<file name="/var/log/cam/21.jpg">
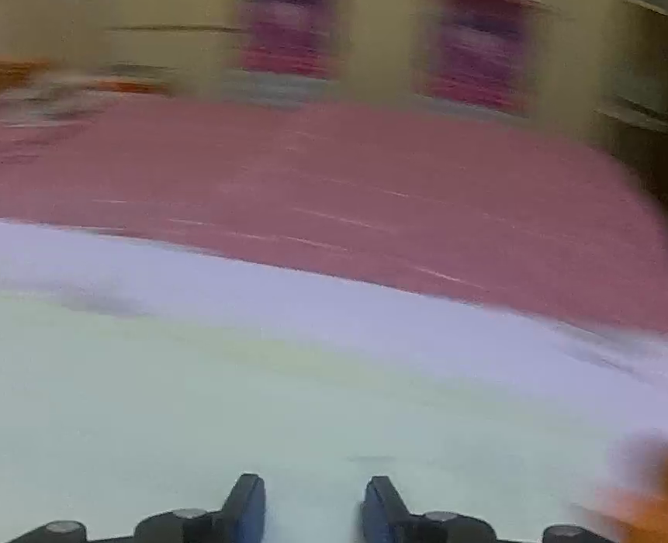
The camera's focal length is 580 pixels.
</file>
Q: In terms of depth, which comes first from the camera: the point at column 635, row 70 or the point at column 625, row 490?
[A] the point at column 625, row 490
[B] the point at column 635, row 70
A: A
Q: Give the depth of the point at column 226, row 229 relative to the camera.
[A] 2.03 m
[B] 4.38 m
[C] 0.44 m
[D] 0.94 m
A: D
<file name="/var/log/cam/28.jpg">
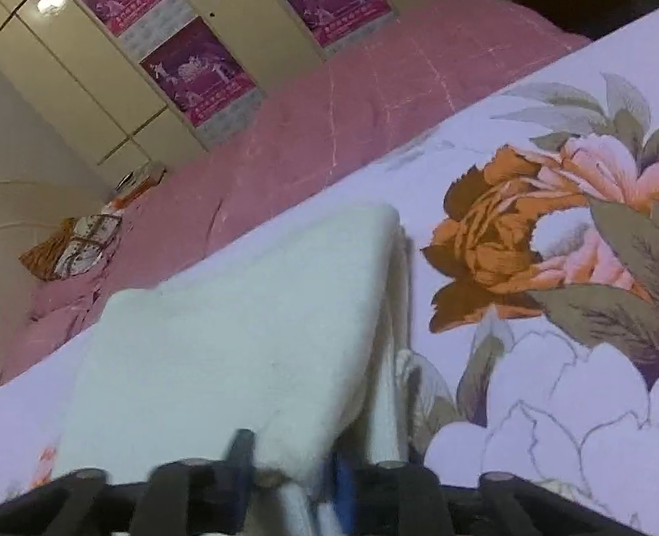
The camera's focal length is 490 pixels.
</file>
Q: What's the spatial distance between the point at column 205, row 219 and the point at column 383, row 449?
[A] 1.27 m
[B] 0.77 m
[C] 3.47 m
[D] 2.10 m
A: A
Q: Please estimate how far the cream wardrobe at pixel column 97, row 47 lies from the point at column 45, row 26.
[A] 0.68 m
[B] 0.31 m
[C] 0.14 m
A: B
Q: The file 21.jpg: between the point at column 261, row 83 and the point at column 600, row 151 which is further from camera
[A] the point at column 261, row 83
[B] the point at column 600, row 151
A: A
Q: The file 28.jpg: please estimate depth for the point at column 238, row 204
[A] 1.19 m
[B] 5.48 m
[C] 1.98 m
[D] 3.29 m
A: A
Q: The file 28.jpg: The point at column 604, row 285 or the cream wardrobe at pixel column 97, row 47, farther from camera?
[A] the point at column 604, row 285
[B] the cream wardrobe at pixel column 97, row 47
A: B
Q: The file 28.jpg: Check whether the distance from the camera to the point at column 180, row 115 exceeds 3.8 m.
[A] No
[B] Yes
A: A
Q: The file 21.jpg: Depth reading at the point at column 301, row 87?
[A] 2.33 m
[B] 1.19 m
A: A
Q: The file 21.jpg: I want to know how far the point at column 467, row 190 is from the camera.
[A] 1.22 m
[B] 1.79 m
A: A
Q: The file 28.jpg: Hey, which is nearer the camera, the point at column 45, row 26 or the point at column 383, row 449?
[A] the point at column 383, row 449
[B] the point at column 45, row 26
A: A
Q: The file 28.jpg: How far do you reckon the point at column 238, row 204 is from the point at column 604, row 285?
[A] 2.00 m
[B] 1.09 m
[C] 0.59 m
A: B
